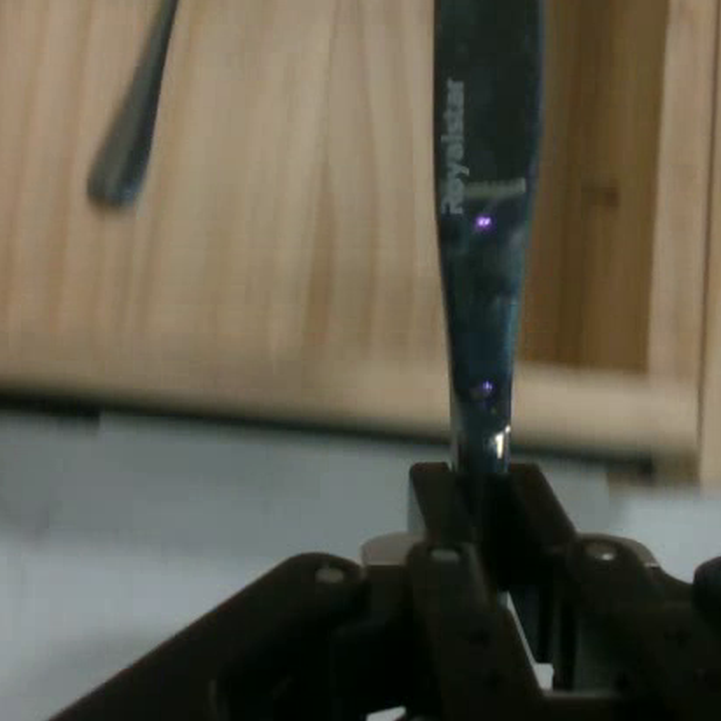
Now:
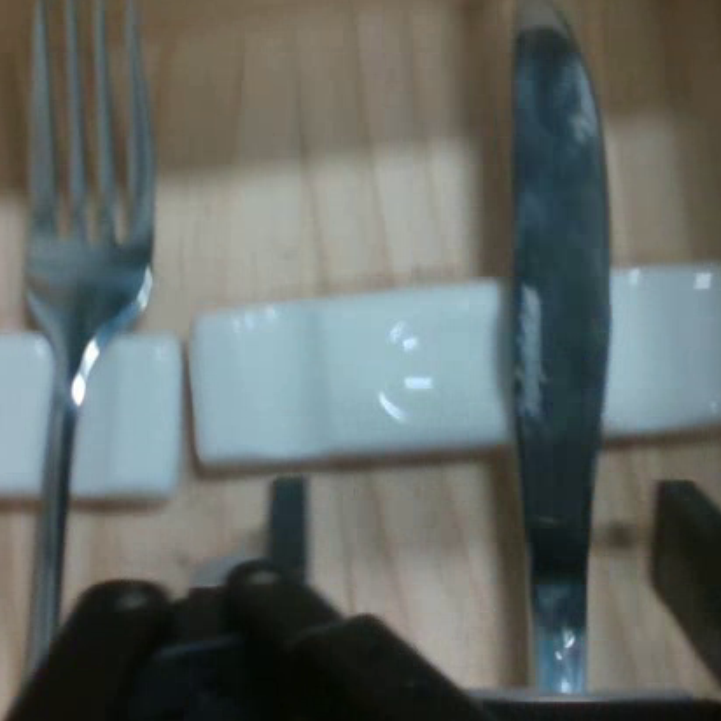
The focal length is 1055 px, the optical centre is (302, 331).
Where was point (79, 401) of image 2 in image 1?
out of view
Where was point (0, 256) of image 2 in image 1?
out of view
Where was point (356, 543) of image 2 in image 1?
out of view
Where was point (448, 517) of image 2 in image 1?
out of view
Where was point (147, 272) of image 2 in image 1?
out of view
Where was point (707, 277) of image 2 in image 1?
out of view
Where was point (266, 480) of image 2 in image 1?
out of view
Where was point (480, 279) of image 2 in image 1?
out of view
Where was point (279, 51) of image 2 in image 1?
out of view
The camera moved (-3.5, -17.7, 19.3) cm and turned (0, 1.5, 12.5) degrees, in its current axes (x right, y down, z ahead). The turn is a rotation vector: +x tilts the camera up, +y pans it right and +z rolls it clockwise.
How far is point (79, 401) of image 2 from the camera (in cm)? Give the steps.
Match in image 1: out of view, so can't triangulate
Estimated depth ≈ 22.2 cm
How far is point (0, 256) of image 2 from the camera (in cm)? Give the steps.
Match in image 1: out of view, so can't triangulate
Estimated depth ≈ 23.7 cm
